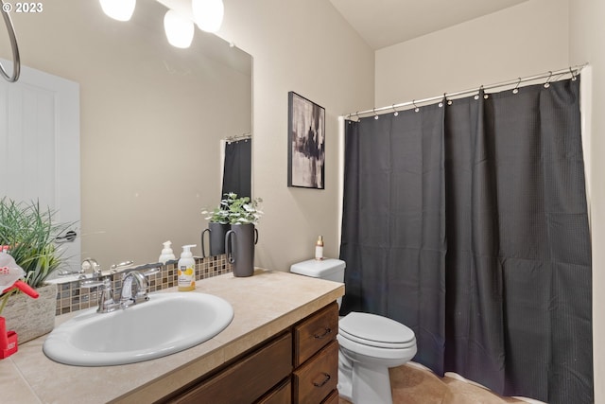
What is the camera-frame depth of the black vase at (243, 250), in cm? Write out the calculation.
Opposite edges: (241, 223), (241, 277)
Actual size across the line of sight ≈ 24.3 cm
Apparent size = 277 − 223 = 54 px
Focal length ≈ 280 px
Depth = focal length × actual size ÷ apparent size = 280 × 24.3 ÷ 54 = 126.0 cm
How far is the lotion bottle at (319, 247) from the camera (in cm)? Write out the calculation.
Opposite edges: (320, 235), (319, 260)
Actual size across the line of sight ≈ 16.7 cm
Apparent size = √((320 − 319)² + (260 − 235)²) = 25 px
Depth = focal length × actual size ÷ apparent size = 280 × 16.7 ÷ 25 = 187.0 cm
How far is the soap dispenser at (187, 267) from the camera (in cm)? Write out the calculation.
Opposite edges: (186, 244), (186, 291)
Actual size across the line of sight ≈ 17.4 cm
Apparent size = 291 − 244 = 47 px
Depth = focal length × actual size ÷ apparent size = 280 × 17.4 ÷ 47 = 103.7 cm
